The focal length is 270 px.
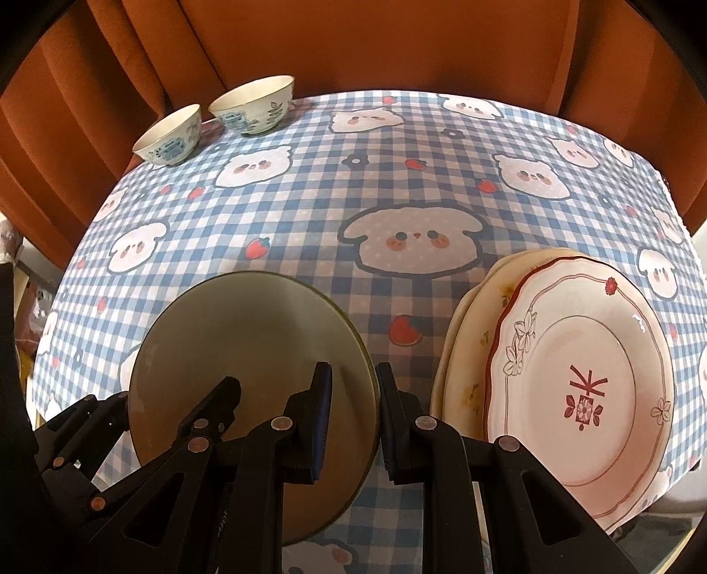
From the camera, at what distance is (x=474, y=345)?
12.7cm

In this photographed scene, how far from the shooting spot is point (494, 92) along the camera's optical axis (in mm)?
310

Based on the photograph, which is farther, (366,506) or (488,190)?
(488,190)

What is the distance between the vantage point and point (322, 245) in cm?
21.9

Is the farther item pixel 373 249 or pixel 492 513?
pixel 373 249

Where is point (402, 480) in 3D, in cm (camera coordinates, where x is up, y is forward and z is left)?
(-5.0, 6.4, -1.4)

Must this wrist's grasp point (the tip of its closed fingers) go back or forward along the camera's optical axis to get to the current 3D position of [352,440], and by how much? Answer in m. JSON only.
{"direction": "back", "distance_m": 0.034}

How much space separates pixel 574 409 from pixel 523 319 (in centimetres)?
7.5

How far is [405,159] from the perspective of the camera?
0.864 ft

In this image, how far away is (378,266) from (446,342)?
8.9 centimetres

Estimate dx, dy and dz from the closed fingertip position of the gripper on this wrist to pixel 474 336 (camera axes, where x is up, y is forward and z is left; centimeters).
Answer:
(1.9, 0.0, -6.3)

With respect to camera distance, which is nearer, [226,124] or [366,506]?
[366,506]

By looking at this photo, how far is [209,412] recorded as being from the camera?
108 mm

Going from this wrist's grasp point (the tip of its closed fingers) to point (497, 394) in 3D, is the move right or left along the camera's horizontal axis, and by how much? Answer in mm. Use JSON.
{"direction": "right", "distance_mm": 67}

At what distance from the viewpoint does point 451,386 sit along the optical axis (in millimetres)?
120

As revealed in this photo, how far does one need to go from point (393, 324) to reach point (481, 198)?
0.520 ft

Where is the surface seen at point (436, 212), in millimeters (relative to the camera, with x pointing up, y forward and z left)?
(80, 224, -76)

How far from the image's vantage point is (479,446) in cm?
6.9

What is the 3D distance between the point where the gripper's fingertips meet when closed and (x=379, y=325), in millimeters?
61

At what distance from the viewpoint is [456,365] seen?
12.5 cm

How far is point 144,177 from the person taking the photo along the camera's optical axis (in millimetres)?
344

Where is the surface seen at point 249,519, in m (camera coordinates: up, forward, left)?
(-0.045, 0.040, 0.021)

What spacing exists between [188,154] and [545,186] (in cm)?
49.7

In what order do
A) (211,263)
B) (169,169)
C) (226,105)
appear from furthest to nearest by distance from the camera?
(169,169), (226,105), (211,263)

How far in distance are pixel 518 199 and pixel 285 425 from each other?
11.15 inches

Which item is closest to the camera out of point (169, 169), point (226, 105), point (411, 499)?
point (411, 499)

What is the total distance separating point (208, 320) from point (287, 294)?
4.6cm
